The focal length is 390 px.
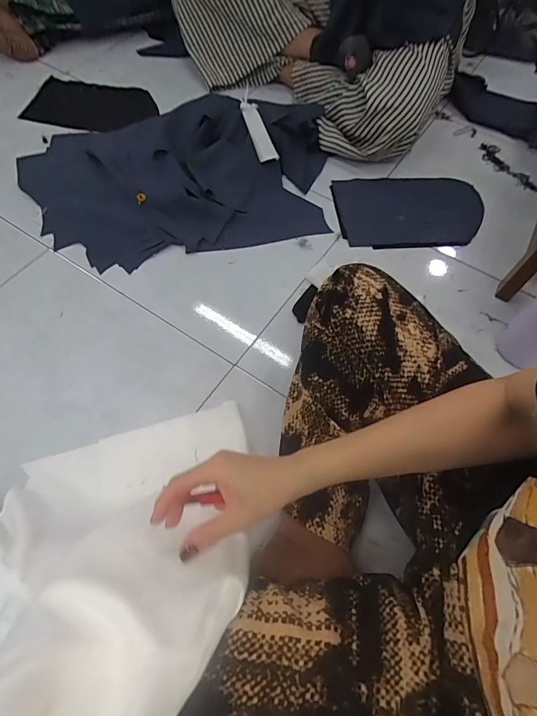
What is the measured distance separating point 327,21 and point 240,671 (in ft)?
3.495

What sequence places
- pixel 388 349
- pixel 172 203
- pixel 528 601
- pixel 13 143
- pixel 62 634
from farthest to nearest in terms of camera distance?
pixel 13 143
pixel 172 203
pixel 388 349
pixel 62 634
pixel 528 601

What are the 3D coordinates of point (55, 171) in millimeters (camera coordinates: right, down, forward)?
(-401, -350, 727)

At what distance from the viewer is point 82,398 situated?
54.7cm

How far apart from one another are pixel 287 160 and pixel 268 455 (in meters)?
0.575

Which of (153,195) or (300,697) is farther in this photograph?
(153,195)

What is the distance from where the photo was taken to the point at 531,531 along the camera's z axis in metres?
0.238

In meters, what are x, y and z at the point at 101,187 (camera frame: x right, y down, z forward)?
(-0.295, -0.300, 0.683)

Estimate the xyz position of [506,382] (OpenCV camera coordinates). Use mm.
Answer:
(205, 21, 333)

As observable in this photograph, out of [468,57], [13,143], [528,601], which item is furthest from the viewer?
[468,57]

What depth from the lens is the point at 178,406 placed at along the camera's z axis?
0.552 metres

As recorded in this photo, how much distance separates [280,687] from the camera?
0.307 metres

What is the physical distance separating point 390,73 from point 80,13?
0.726 m

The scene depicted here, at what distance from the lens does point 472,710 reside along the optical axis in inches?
11.42

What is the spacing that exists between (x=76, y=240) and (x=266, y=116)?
41.4 cm

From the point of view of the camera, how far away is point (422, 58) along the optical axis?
66.8cm

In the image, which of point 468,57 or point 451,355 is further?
point 468,57

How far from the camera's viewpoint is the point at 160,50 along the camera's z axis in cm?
87.7

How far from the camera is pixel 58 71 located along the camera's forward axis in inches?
34.08

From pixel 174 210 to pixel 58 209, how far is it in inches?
8.32

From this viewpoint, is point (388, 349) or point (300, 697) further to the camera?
point (388, 349)

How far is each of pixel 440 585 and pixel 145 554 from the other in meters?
0.273

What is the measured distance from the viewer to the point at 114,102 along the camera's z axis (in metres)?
0.862
